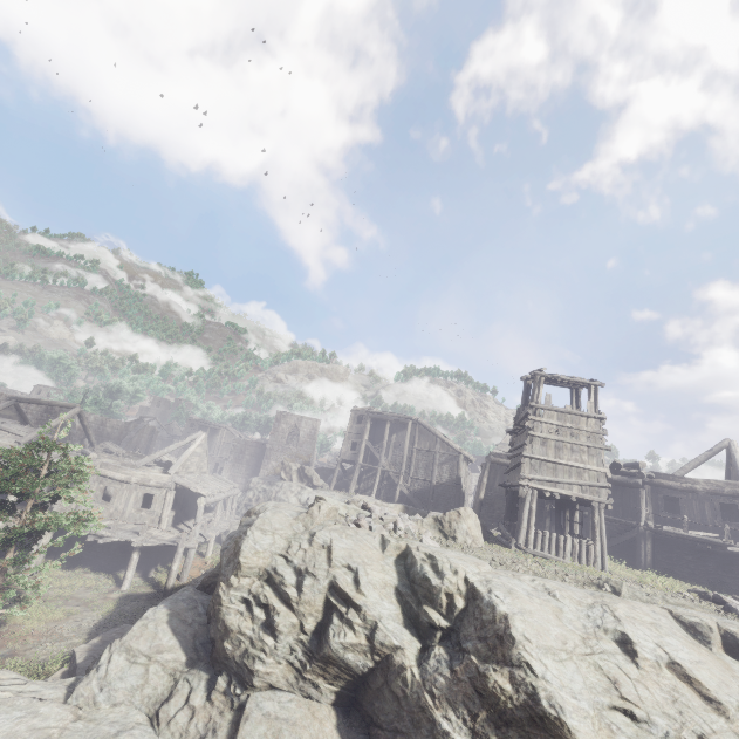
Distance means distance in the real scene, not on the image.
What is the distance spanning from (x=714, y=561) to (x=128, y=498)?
3285 centimetres

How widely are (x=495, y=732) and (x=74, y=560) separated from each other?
24033 mm

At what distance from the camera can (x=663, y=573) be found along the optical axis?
1964 cm

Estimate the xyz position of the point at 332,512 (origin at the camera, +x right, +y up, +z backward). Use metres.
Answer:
(-1.33, -5.16, -13.32)

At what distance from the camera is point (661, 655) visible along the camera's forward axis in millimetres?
8705

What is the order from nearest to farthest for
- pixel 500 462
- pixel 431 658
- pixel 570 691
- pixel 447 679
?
pixel 570 691 < pixel 447 679 < pixel 431 658 < pixel 500 462

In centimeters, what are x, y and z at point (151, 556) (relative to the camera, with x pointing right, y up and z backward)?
(-1283, -1118, -2214)

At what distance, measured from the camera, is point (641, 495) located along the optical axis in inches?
799

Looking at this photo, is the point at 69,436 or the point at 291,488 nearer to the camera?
the point at 291,488

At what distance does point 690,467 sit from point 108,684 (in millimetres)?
30184

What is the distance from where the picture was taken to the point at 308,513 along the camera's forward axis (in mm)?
12660

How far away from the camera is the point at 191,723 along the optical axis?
9.13 m

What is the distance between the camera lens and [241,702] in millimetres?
9325

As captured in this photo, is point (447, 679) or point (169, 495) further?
point (169, 495)

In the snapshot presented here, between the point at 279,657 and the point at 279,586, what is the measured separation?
62.9 inches

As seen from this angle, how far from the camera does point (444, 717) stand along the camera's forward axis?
771 centimetres

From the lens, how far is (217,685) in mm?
9680

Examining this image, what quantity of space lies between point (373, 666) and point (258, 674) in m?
2.88

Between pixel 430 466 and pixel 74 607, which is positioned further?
pixel 430 466

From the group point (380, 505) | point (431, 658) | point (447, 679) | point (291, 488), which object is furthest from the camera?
point (291, 488)

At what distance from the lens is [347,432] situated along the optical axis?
39815 millimetres

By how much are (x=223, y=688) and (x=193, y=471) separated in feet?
67.7

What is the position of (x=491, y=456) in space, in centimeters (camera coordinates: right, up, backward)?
(926, -675, -2840)
